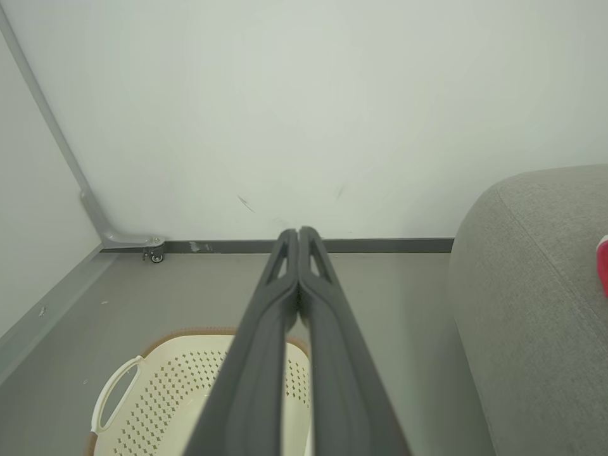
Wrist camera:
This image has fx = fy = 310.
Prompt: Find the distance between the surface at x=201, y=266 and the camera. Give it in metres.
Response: 0.984 metres.

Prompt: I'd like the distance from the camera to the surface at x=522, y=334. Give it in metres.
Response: 0.346 metres.

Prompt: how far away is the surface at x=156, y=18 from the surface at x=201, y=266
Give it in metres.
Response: 0.658 metres.

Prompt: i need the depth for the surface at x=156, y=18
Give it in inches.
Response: 27.9 inches.

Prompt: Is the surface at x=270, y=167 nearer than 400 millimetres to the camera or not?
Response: No.

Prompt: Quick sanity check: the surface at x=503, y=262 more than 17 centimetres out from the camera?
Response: Yes.

